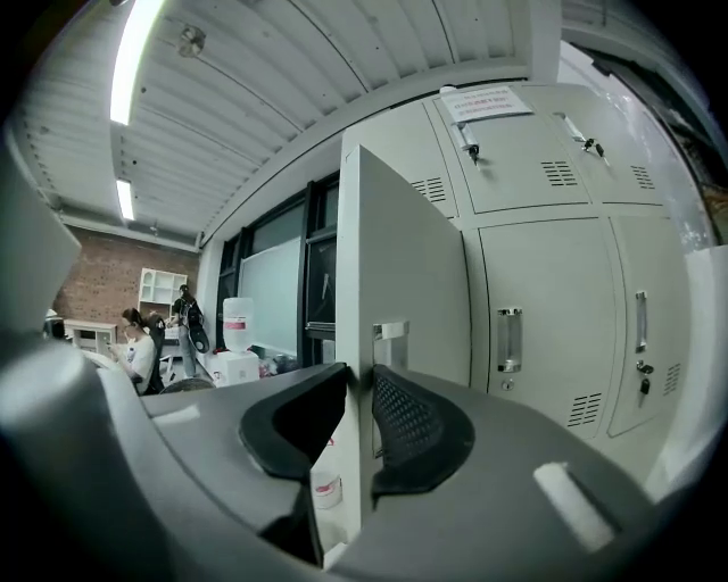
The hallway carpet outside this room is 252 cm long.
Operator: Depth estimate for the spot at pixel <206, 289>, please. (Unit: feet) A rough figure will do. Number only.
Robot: 8
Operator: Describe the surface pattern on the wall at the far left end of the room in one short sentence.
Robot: The wall has a reddish-brown brick pattern.
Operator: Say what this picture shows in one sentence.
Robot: A robotic gripper is positioned at the edge of an open metal locker door in a room, with people in the background.
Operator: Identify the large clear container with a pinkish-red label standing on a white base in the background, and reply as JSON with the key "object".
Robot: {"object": "water jug"}
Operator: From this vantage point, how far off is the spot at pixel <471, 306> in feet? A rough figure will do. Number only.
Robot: 1
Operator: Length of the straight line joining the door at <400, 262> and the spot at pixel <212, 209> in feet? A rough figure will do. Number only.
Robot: 12
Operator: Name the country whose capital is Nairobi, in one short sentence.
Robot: Nairobi is the capital of Kenya.
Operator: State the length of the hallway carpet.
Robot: 252 cm
